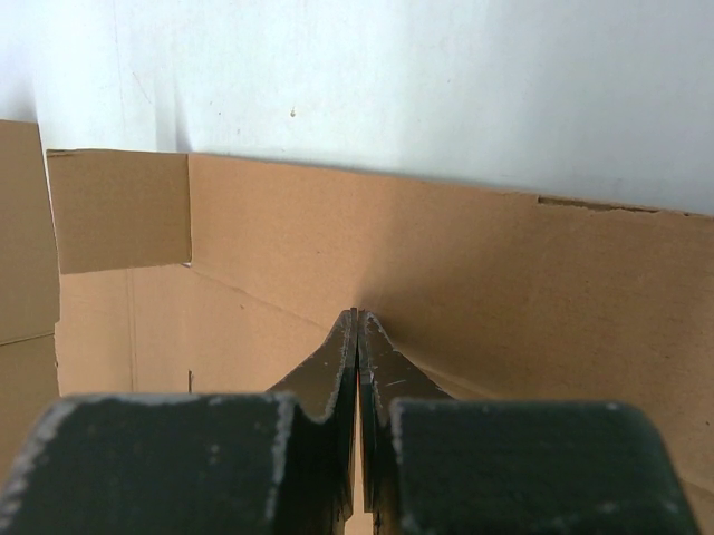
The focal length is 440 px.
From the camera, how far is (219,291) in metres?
0.215

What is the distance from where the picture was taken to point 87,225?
19.4 centimetres

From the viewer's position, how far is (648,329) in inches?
3.83

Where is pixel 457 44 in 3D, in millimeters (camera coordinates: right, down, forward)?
(28, -66, 128)

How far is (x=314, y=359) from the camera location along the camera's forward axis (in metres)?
0.101

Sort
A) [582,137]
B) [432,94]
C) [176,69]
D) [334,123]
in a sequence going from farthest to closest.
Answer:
1. [176,69]
2. [334,123]
3. [432,94]
4. [582,137]

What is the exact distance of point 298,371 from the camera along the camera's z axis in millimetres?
94

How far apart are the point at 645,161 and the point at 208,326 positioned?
0.656ft

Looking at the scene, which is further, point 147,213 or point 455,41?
point 147,213

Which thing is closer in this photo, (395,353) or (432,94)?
(395,353)

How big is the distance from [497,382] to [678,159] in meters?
0.070

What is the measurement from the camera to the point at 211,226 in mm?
209

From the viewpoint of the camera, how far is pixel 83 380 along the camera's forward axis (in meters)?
0.393

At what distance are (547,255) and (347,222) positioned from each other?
6.7 centimetres

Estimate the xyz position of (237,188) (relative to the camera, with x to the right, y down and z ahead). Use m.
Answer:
(-0.053, -0.035, 0.191)

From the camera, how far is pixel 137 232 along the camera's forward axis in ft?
0.680

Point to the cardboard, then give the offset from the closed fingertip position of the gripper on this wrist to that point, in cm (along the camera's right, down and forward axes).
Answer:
(469, 256), offset (3.1, -2.1, -2.7)

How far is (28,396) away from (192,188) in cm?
33.2
